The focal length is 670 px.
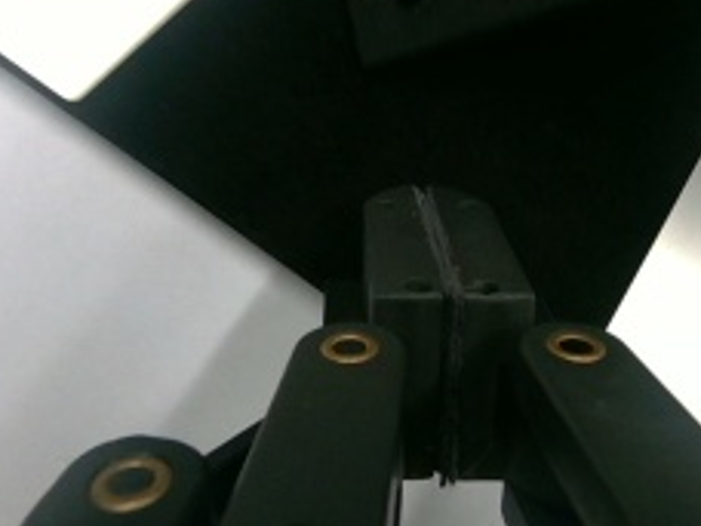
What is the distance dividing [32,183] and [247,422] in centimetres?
5.7

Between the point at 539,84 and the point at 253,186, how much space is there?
6.4 centimetres

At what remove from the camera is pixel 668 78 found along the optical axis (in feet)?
0.47

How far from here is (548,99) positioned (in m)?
0.14

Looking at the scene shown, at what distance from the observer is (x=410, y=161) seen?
12.9 centimetres

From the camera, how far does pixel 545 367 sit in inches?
2.79

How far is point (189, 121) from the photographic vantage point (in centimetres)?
12.6

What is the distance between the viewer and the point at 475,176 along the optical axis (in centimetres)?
12.9

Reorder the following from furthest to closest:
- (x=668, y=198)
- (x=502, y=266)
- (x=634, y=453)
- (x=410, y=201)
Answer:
(x=668, y=198) > (x=410, y=201) > (x=502, y=266) > (x=634, y=453)

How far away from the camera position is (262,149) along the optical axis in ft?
0.41

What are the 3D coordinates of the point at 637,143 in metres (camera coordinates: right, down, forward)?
(0.060, -0.025, 0.137)

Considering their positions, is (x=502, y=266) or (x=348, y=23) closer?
(x=502, y=266)

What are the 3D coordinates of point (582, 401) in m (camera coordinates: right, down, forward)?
(0.023, 0.014, 0.065)

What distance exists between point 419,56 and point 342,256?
46 mm

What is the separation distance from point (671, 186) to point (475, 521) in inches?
3.09

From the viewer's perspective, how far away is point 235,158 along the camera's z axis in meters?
0.12

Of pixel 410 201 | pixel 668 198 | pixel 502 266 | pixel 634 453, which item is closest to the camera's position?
pixel 634 453

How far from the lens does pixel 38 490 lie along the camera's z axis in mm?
102

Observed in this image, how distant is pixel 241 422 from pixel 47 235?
4.7cm

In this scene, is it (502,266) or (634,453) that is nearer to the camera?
(634,453)

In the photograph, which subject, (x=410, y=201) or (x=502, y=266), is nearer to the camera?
(x=502, y=266)

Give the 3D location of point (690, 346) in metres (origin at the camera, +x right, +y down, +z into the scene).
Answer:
(0.065, 0.016, 0.124)
